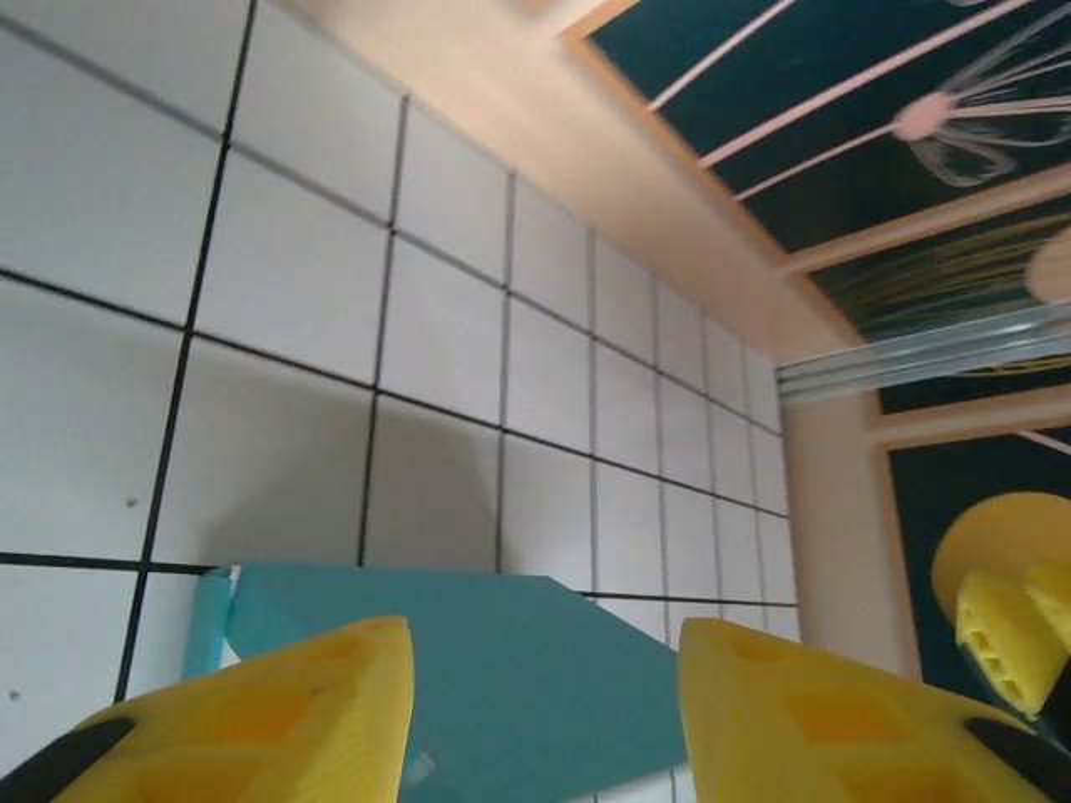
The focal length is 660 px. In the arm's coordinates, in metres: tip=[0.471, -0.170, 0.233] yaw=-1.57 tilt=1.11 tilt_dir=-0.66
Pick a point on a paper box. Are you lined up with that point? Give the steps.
Paper box: at (504, 643)
Going straight down, the gripper lands at: (40, 634)
Gap right in the picture ≈ 0.137 m
Gap up in the picture ≈ -0.003 m
Picture right, in the arm's axes = (cos(yaw), sin(yaw)) = (cos(-1.57), sin(-1.57)) = (0.001, -1.000)
Picture up, in the arm's axes = (-sin(yaw), cos(yaw)) = (1.000, 0.001)
Move = gap right × picture right + gap up × picture up = 0.137 × (0.001, -1.000) + (-0.003) × (1.000, 0.001) = (-0.003, -0.137) m
Target = tip + move = (0.471, -0.170) + (-0.003, -0.137) = (0.468, -0.307) m
Length of the move = √((-0.003)² + (-0.137)²) = 0.137 m
Lined up (within 0.02 m)? 0.137 ≥ 0.02, so no
